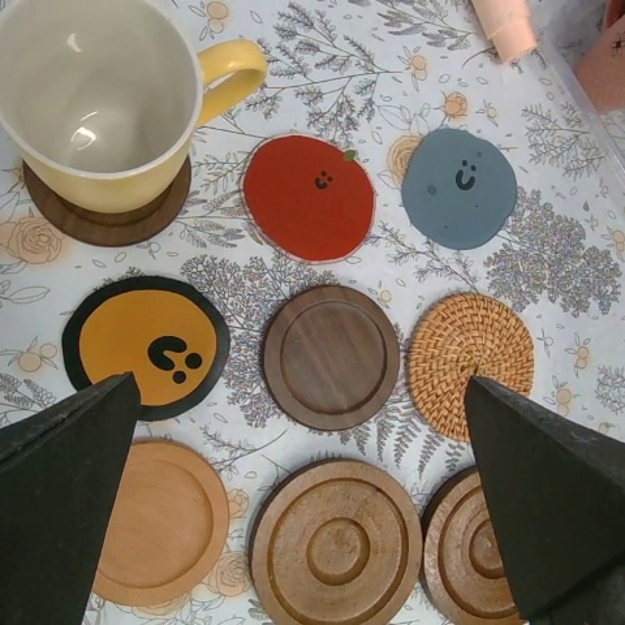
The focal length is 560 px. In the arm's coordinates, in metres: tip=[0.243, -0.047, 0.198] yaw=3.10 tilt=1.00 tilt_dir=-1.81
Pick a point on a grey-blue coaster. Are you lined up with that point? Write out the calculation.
Grey-blue coaster: pixel (460, 192)
Where the gripper would land if lowered vertically: (207, 378)
Gap right in the image ~ 0.170 m
Gap up in the image ~ 0.128 m
Image right, in the arm's axes = (cos(yaw), sin(yaw)) = (cos(3.10), sin(3.10)) = (-0.999, 0.042)
Image up, in the arm's axes = (-sin(yaw), cos(yaw)) = (-0.042, -0.999)
Move = gap right * image right + gap up * image up = 0.170 * (-0.999, 0.042) + 0.128 * (-0.042, -0.999) = (-0.175, -0.121) m
Goal = tip + move = (0.243, -0.047) + (-0.175, -0.121) = (0.068, -0.168) m
Distance to move = sqrt((-0.175)**2 + (-0.121)**2) = 0.213 m
Lined up (within 0.02 m)? 0.213 >= 0.02, so no
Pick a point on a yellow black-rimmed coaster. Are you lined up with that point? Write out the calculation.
Yellow black-rimmed coaster: pixel (145, 328)
Where the gripper would land if lowered vertically: (207, 378)
Gap right in the image ~ -0.036 m
Gap up in the image ~ 0.029 m
Image right, in the arm's axes = (cos(yaw), sin(yaw)) = (cos(3.10), sin(3.10)) = (-0.999, 0.042)
Image up, in the arm's axes = (-sin(yaw), cos(yaw)) = (-0.042, -0.999)
Move = gap right * image right + gap up * image up = -0.036 * (-0.999, 0.042) + 0.029 * (-0.042, -0.999) = (0.035, -0.030) m
Goal = tip + move = (0.243, -0.047) + (0.035, -0.030) = (0.278, -0.077) m
Distance to move = sqrt(0.035**2 + (-0.030)**2) = 0.046 m
Lined up (within 0.02 m)? 0.046 >= 0.02, so no
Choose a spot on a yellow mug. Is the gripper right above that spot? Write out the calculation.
Yellow mug: pixel (95, 74)
Where the gripper would land if lowered vertically: (207, 378)
Gap right in the image ~ -0.065 m
Gap up in the image ~ 0.154 m
Image right, in the arm's axes = (cos(yaw), sin(yaw)) = (cos(3.10), sin(3.10)) = (-0.999, 0.042)
Image up, in the arm's axes = (-sin(yaw), cos(yaw)) = (-0.042, -0.999)
Move = gap right * image right + gap up * image up = -0.065 * (-0.999, 0.042) + 0.154 * (-0.042, -0.999) = (0.058, -0.157) m
Goal = tip + move = (0.243, -0.047) + (0.058, -0.157) = (0.301, -0.204) m
Distance to move = sqrt(0.058**2 + (-0.157)**2) = 0.167 m
Lined up (within 0.02 m)? 0.167 >= 0.02, so no
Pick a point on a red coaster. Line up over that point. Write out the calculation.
Red coaster: pixel (306, 181)
Where the gripper would land if lowered vertically: (207, 378)
Gap right in the image ~ 0.059 m
Gap up in the image ~ 0.124 m
Image right, in the arm's axes = (cos(yaw), sin(yaw)) = (cos(3.10), sin(3.10)) = (-0.999, 0.042)
Image up, in the arm's axes = (-sin(yaw), cos(yaw)) = (-0.042, -0.999)
Move = gap right * image right + gap up * image up = 0.059 * (-0.999, 0.042) + 0.124 * (-0.042, -0.999) = (-0.064, -0.121) m
Goal = tip + move = (0.243, -0.047) + (-0.064, -0.121) = (0.179, -0.168) m
Distance to move = sqrt((-0.064)**2 + (-0.121)**2) = 0.137 m
Lined up before moving (within 0.02 m)? 0.137 >= 0.02, so no
